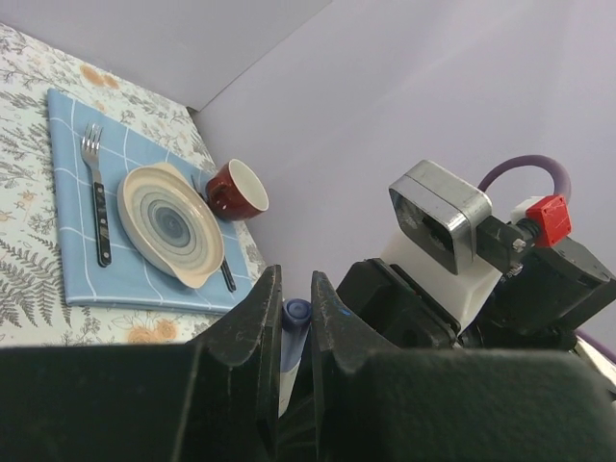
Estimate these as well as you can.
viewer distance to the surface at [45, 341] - 331 millimetres
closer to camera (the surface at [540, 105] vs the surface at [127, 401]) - The surface at [127, 401]
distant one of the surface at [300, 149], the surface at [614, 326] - The surface at [300, 149]
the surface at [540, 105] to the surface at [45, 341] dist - 768 millimetres
